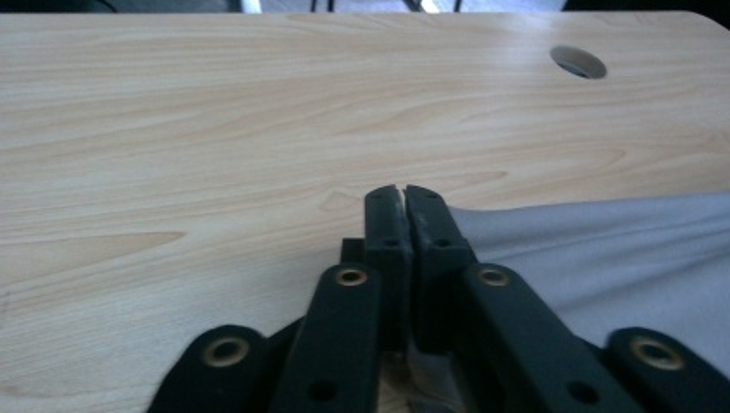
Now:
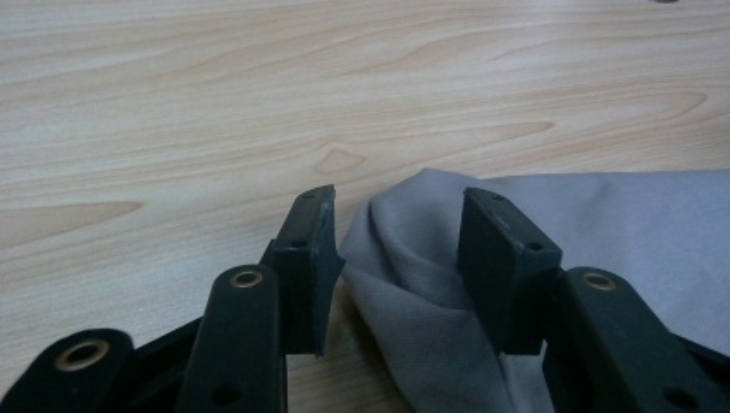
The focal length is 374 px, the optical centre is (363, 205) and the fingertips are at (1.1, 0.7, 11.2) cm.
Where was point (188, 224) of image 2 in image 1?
[222, 249]
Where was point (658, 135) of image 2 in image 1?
[589, 182]
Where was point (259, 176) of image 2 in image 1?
[276, 212]
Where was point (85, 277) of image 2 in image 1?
[144, 289]
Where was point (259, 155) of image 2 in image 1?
[275, 196]
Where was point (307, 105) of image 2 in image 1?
[312, 158]
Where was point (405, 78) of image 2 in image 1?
[390, 136]
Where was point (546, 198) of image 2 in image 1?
[493, 224]
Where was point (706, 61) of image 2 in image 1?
[625, 125]
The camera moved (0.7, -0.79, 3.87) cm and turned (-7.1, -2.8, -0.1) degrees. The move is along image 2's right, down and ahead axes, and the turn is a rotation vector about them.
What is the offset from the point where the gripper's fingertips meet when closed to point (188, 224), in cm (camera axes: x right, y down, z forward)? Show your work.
Same point in image 1: (222, 249)
Lens distortion: small
With the camera's turn undone = (222, 249) rotated by (7.1, 2.8, 0.1) degrees = (243, 202)
Disparity in x = 243 - 188 = 55 px
Pixels from centre = 243 - 363 = -120 px
Depth = (focal length · move right - pixels from centre · move ahead) / disparity = (374 · 0.7 - (-120) · 3.87) / 55 = (261.8 - (-464.4)) / 55 = 726.2 / 55 = 13.2 cm
Right of the camera = (x - centre x) · depth / focal length = (188 - 363) · 13.2 / 374 = -6.2 cm
Down from the camera = (y - centre y) · depth / focal length = (224 - 205) · 13.2 / 374 = 0.7 cm
Offset = (right, down, depth) - fingertips = (-6.2, 0.7, 13.2) - (1.1, 0.7, 11.2) = (-7.3, 0.0, 2.0) cm
Between the fingers? no
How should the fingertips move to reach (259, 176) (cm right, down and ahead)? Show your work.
Same point in image 1: (276, 212)
Lens distortion: small
With the camera's turn undone = (276, 212) rotated by (7.1, 2.8, 0.1) degrees = (295, 166)
Disparity in x = 295 - 259 = 36 px
Pixels from centre = 295 - 363 = -68 px
Depth = (focal length · move right - pixels from centre · move ahead) / disparity = (374 · 0.7 - (-68) · 3.87) / 36 = (261.8 - (-263.16)) / 36 = 524.96 / 36 = 14.6 cm
Right of the camera = (x - centre x) · depth / focal length = (259 - 363) · 14.6 / 374 = -4.1 cm
Down from the camera = (y - centre y) · depth / focal length = (176 - 205) · 14.6 / 374 = -1.1 cm
Offset = (right, down, depth) - fingertips = (-4.1, -1.1, 14.6) - (1.1, 0.7, 11.2) = (-5.2, -1.8, 3.4) cm
Between the fingers? no
